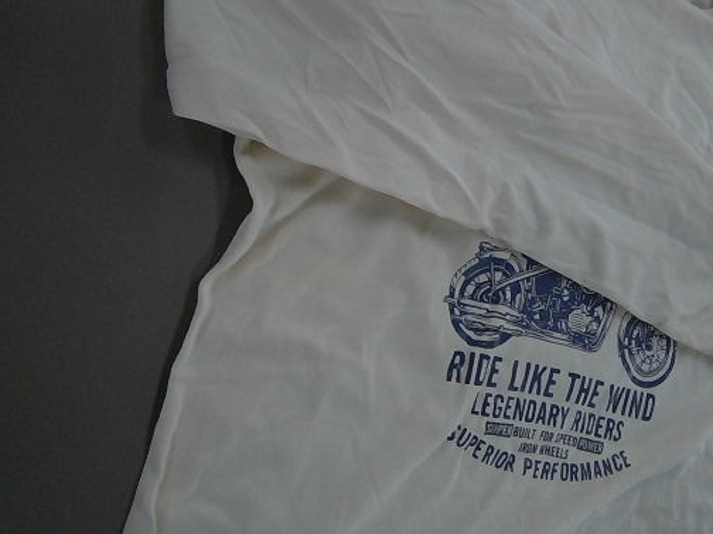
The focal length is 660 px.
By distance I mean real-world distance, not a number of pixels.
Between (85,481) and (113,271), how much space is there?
86 mm

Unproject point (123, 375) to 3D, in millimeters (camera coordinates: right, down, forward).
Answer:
(-96, 45, 280)

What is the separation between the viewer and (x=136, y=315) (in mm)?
281

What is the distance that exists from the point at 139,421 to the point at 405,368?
12.6 centimetres

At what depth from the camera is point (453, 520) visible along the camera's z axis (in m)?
0.343

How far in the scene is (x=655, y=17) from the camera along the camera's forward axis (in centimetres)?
39.2

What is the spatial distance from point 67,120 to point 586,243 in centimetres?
27.2

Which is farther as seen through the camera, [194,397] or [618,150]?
[618,150]

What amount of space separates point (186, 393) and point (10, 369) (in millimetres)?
68

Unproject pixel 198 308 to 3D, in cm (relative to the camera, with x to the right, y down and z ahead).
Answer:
(-6.8, 1.8, 29.0)

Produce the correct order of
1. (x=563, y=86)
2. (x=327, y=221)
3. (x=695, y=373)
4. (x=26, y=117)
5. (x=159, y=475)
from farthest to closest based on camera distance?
(x=695, y=373)
(x=563, y=86)
(x=327, y=221)
(x=159, y=475)
(x=26, y=117)

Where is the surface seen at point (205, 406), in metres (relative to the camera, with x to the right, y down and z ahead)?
(-0.066, 0.061, 0.293)

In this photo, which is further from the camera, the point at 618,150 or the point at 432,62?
the point at 618,150

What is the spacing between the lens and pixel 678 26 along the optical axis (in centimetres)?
40.0

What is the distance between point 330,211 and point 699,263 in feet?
0.836

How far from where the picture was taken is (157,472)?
0.938ft

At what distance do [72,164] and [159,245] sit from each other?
46 millimetres

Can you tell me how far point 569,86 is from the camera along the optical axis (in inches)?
14.34

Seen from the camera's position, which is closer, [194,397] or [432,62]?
[194,397]

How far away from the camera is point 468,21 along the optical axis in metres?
0.338

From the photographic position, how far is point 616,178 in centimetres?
38.0

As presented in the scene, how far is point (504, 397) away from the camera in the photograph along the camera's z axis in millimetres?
357

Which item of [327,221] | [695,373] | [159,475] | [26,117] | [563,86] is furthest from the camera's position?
[695,373]
